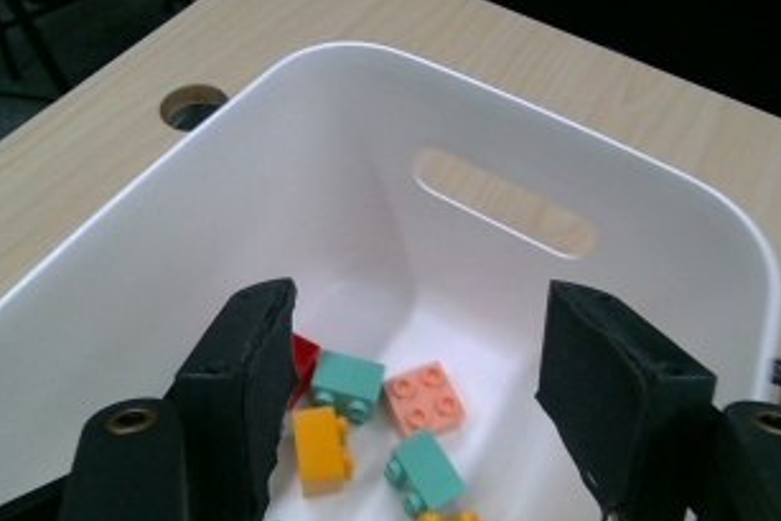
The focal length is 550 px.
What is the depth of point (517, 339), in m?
0.29
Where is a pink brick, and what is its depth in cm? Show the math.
Position in the image: (423, 400)
Edge pixels: (407, 370), (439, 433)
Span in pixels = √((439 - 407)² + (433 - 370)²) = 71 px
Real span ≈ 3.4 cm
Depth = focal length × real span / span in pixels = 550 × 3.4 / 71 = 26.3 cm
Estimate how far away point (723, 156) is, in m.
0.40
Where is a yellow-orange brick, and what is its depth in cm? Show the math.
Position in the image: (324, 446)
Edge pixels: (295, 453), (348, 445)
Span in pixels = √((348 - 295)² + (453 - 445)²) = 54 px
Real span ≈ 2.4 cm
Depth = focal length × real span / span in pixels = 550 × 2.4 / 54 = 24.4 cm
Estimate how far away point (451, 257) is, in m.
0.28
